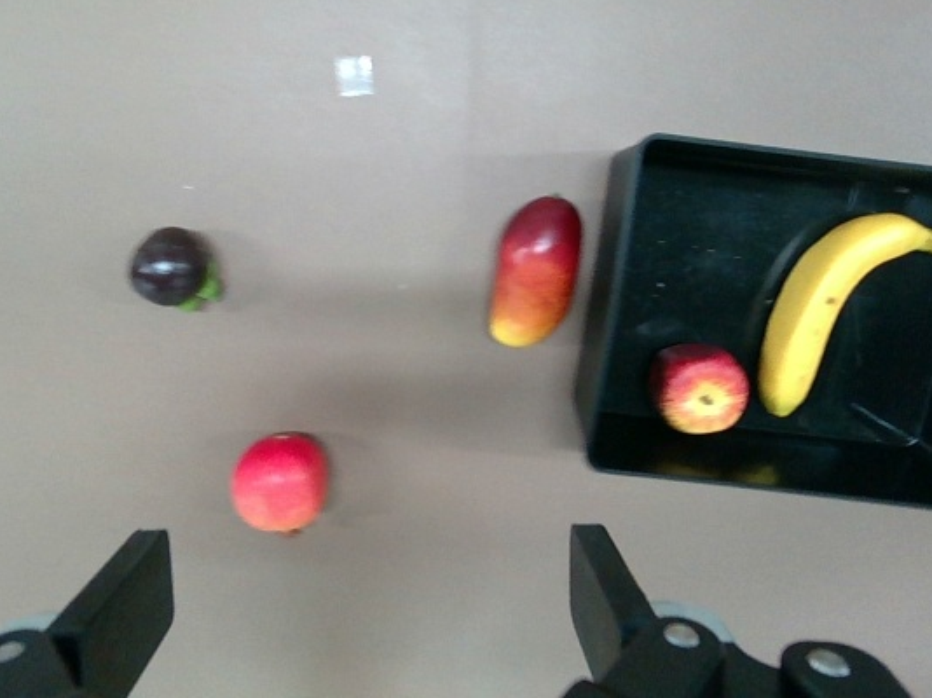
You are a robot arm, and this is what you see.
how wide the apple at (x=697, y=383) is? [centimeters]
Answer: ~7.3 centimetres
From the camera, how far is the box at (x=709, y=218)? [centimeters]
Answer: ~54.8 centimetres
